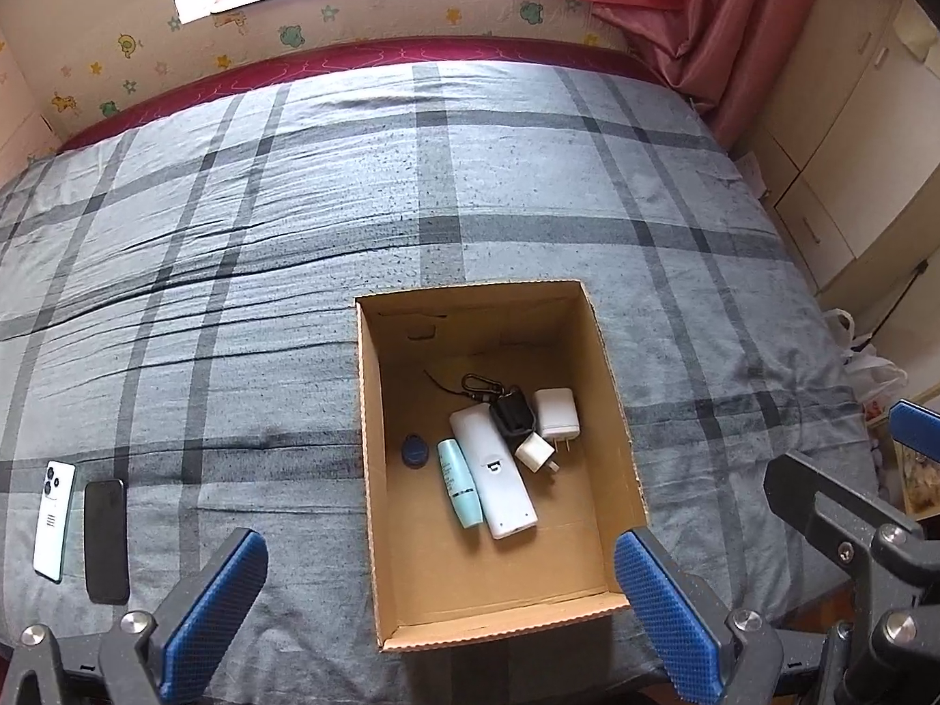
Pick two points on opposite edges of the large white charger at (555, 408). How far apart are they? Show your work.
Actual span ≈ 5.6 cm
Edge pixels: (552, 388), (560, 441)
Apparent span = √((560 − 552)² + (441 − 388)²) = 54 px
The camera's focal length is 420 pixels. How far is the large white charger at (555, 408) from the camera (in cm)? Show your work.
Depth = focal length × actual span ÷ apparent span = 420 × 5.6 ÷ 54 = 43.6 cm
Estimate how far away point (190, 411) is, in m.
0.449
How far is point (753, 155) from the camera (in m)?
1.008
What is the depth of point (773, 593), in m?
0.355
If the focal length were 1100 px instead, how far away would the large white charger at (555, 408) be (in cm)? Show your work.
Depth = focal length × actual span ÷ apparent span = 1100 × 5.6 ÷ 54 = 114.1 cm
